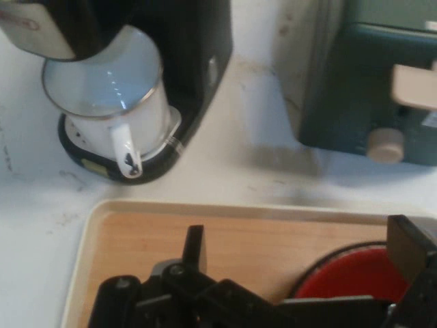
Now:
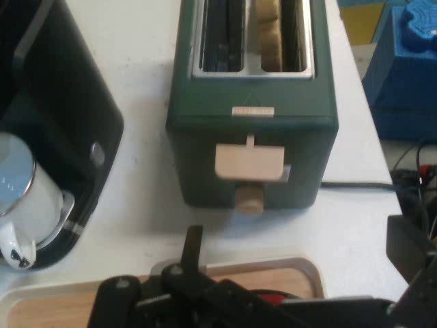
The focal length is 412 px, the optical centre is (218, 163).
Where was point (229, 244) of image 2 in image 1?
[342, 193]
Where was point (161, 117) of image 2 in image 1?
[274, 45]
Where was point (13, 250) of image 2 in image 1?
[128, 154]
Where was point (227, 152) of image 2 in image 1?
[408, 74]
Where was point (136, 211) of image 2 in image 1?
[240, 141]
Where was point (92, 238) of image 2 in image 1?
[192, 162]
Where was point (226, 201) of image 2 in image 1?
[348, 145]
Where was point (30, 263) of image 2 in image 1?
[139, 172]
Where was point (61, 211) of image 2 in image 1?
[167, 126]
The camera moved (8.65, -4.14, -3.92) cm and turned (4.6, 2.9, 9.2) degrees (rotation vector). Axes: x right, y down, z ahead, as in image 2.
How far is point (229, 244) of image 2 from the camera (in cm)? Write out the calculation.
Same point in image 1: (342, 193)
Lens distortion: small
Without the rotation = (342, 193) rotated by (-4.6, -2.9, -9.2) degrees = (326, 207)
Shift in x = 326 - 229 = 97 px
Pixels from centre = 326 - 218 = 108 px
Depth = (focal length · move right - pixels from centre · move ahead) / shift = (412 · 8.65 - 108 · (-3.92)) / 97 = (3563.8 - (-423.36)) / 97 = 3987.16 / 97 = 41.1 cm
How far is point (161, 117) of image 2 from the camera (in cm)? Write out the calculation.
Same point in image 1: (274, 45)
Lens distortion: small
Without the rotation = (274, 45) rotated by (-4.6, -2.9, -9.2) degrees = (236, 75)
Shift in x = 236 - 161 = 75 px
Pixels from centre = 236 - 218 = 18 px
Depth = (focal length · move right - pixels from centre · move ahead) / shift = (412 · 8.65 - 18 · (-3.92)) / 75 = (3563.8 - (-70.56)) / 75 = 3634.36 / 75 = 48.5 cm
